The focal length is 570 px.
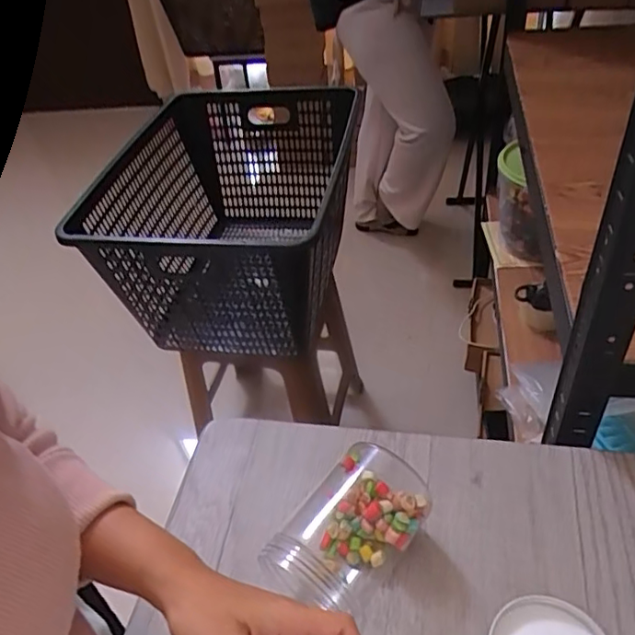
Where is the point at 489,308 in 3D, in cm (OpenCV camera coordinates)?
(47.1, -2.4, 157.4)

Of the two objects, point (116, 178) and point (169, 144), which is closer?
point (116, 178)

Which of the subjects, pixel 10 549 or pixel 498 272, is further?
pixel 498 272

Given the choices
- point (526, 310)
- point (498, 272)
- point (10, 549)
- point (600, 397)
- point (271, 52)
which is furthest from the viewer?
point (271, 52)

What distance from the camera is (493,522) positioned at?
0.525 meters

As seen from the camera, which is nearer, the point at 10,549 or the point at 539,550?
the point at 10,549

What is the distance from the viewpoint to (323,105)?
4.111 ft

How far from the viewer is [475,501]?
0.542 m

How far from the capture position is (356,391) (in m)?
1.660

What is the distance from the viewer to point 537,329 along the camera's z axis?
1.083m

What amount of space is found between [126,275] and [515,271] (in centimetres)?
82.1

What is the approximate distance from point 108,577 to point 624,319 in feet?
1.476

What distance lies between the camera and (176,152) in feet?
4.403

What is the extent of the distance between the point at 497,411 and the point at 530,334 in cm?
28.3

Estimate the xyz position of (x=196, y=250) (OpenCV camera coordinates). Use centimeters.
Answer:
(-18.6, -10.3, 88.4)

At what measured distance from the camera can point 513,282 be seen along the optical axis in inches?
50.43

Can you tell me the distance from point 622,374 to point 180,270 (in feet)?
2.162

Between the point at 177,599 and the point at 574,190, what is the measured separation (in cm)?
68.2

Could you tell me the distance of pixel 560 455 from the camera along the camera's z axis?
1.870 ft

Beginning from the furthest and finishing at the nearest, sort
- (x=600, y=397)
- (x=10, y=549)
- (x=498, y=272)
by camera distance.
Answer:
(x=498, y=272) → (x=600, y=397) → (x=10, y=549)

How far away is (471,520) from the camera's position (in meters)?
0.528

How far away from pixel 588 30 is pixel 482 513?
1178 mm

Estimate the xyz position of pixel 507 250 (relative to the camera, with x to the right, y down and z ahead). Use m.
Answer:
(0.429, -0.151, 1.297)
